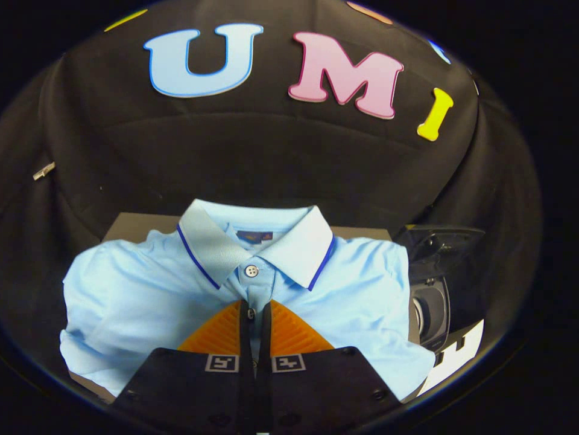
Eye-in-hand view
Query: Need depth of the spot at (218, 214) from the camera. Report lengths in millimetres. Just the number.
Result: 205
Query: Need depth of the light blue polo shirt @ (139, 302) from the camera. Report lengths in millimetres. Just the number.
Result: 121
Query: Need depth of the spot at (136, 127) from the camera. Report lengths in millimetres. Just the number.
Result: 409
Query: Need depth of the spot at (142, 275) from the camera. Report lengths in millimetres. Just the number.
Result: 140
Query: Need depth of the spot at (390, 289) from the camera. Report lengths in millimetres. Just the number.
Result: 179
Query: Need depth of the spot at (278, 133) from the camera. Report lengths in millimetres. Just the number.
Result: 546
